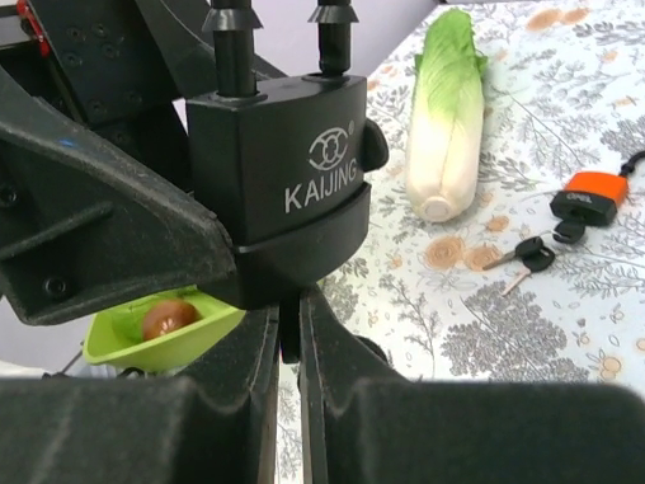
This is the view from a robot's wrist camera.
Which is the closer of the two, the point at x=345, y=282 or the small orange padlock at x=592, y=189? The small orange padlock at x=592, y=189
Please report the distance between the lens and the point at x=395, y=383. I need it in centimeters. 3.5 centimeters
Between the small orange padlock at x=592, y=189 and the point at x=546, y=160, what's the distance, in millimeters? 85 millimeters
